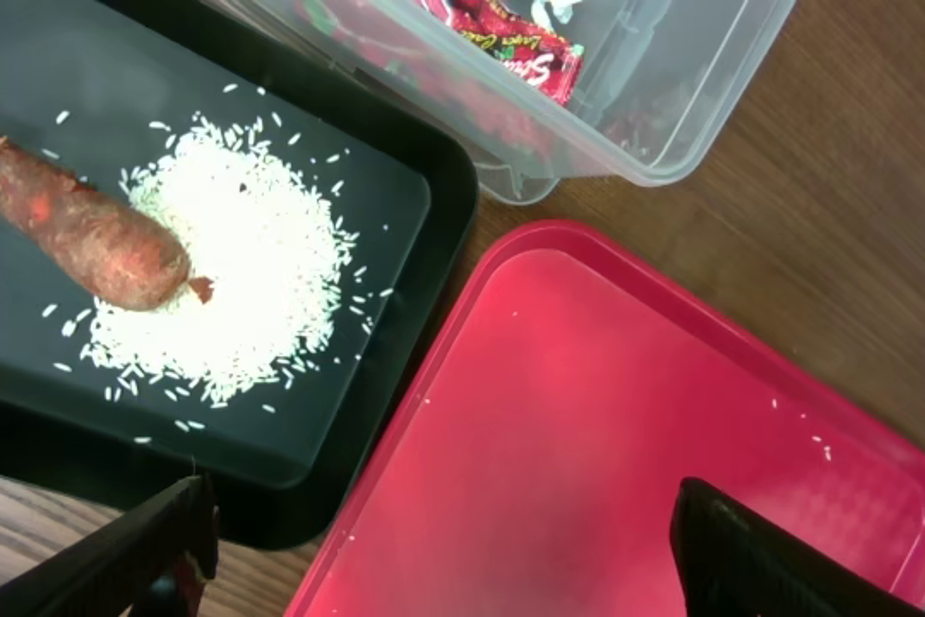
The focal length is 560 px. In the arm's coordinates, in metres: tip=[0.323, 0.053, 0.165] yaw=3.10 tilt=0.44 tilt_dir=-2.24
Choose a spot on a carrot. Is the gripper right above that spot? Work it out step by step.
Carrot: pixel (107, 242)
Where the gripper would land: (346, 343)
Error right in the picture: about -0.089 m
Error up in the picture: about 0.045 m
Picture right, in the arm's axes = (cos(yaw), sin(yaw)) = (cos(3.10), sin(3.10)) = (-0.999, 0.042)
Picture up, in the arm's axes = (-sin(yaw), cos(yaw)) = (-0.042, -0.999)
Move = error right * picture right + error up * picture up = -0.089 * (-0.999, 0.042) + 0.045 * (-0.042, -0.999) = (0.087, -0.049) m
New position = tip + move = (0.323, 0.053) + (0.087, -0.049) = (0.410, 0.004) m
Distance to move = sqrt(0.087^2 + (-0.049)^2) = 0.100 m
Lined up (within 0.02 m)? 0.100 >= 0.02, so no
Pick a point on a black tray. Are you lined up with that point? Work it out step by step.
Black tray: pixel (14, 60)
Where the gripper would land: (346, 343)
Error right in the picture: about -0.128 m
Error up in the picture: about 0.116 m
Picture right, in the arm's axes = (cos(yaw), sin(yaw)) = (cos(3.10), sin(3.10)) = (-0.999, 0.042)
Picture up, in the arm's axes = (-sin(yaw), cos(yaw)) = (-0.042, -0.999)
Move = error right * picture right + error up * picture up = -0.128 * (-0.999, 0.042) + 0.116 * (-0.042, -0.999) = (0.123, -0.121) m
New position = tip + move = (0.323, 0.053) + (0.123, -0.121) = (0.446, -0.068) m
Distance to move = sqrt(0.123^2 + (-0.121)^2) = 0.173 m
Lined up (within 0.02 m)? 0.173 >= 0.02, so no
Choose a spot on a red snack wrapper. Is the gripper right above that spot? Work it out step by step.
Red snack wrapper: pixel (540, 57)
Where the gripper would land: (346, 343)
Error right in the picture: about 0.089 m
Error up in the picture: about 0.134 m
Picture right, in the arm's axes = (cos(yaw), sin(yaw)) = (cos(3.10), sin(3.10)) = (-0.999, 0.042)
Picture up, in the arm's axes = (-sin(yaw), cos(yaw)) = (-0.042, -0.999)
Move = error right * picture right + error up * picture up = 0.089 * (-0.999, 0.042) + 0.134 * (-0.042, -0.999) = (-0.095, -0.130) m
New position = tip + move = (0.323, 0.053) + (-0.095, -0.130) = (0.228, -0.077) m
Distance to move = sqrt((-0.095)^2 + (-0.130)^2) = 0.161 m
Lined up (within 0.02 m)? 0.161 >= 0.02, so no
